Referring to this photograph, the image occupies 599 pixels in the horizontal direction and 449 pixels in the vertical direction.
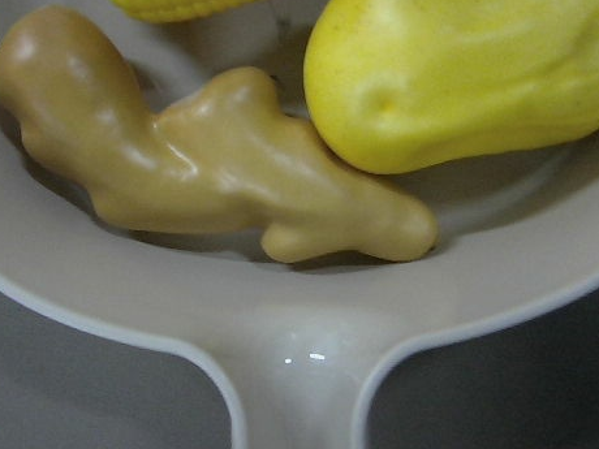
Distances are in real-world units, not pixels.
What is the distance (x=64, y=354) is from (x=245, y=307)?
3.74 inches

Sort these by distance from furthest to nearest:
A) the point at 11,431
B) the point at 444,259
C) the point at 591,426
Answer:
the point at 11,431 → the point at 591,426 → the point at 444,259

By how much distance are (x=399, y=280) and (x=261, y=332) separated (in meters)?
0.040

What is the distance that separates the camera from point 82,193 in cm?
17.9

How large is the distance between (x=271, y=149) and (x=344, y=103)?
0.080 ft

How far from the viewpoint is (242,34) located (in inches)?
7.44

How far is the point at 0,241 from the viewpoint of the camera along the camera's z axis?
15.2 centimetres

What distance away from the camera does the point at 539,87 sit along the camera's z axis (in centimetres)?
13.7

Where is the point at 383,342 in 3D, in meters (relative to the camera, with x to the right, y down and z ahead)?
(0.019, 0.028, 0.144)

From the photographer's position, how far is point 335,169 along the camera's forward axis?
15.7 cm

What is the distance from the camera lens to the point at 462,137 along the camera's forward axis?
143 millimetres

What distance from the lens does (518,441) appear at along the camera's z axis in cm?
19.8

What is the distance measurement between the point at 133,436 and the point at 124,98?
0.395ft

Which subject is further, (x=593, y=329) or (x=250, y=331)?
(x=593, y=329)

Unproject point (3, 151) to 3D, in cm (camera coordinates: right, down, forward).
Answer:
(-8.9, -2.2, 17.5)

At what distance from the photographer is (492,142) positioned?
0.485ft

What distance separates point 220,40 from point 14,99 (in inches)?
2.56

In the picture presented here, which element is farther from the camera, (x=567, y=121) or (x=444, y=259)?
(x=444, y=259)

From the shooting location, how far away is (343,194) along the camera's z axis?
0.514ft

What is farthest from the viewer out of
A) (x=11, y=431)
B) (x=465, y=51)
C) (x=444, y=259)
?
(x=11, y=431)

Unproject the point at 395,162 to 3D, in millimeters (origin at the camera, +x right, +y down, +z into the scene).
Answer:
(23, -15, 149)

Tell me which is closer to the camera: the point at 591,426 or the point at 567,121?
the point at 567,121

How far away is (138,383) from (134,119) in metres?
0.100
